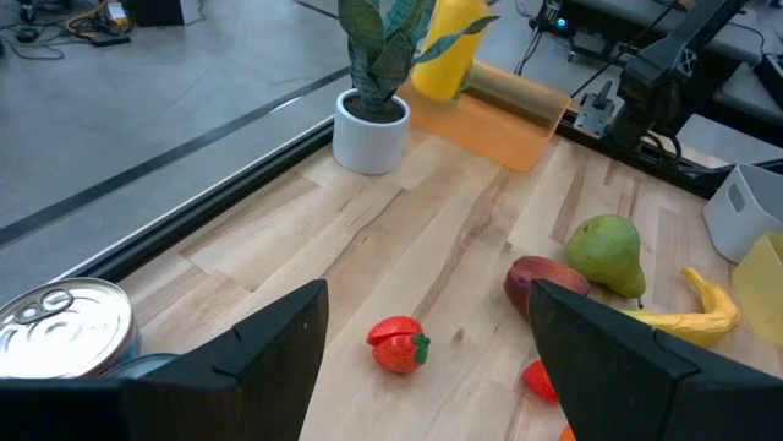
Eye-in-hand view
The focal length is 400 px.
Someone says the strawberry @ x=400, y=350 is nearer to the camera than the bottle @ x=438, y=74. Are they right?
(A) no (B) yes
=> B
Towing the strawberry @ x=400, y=350 and the bottle @ x=438, y=74 away from the lens together, is the strawberry @ x=400, y=350 the trailing one?
(A) yes (B) no
=> A
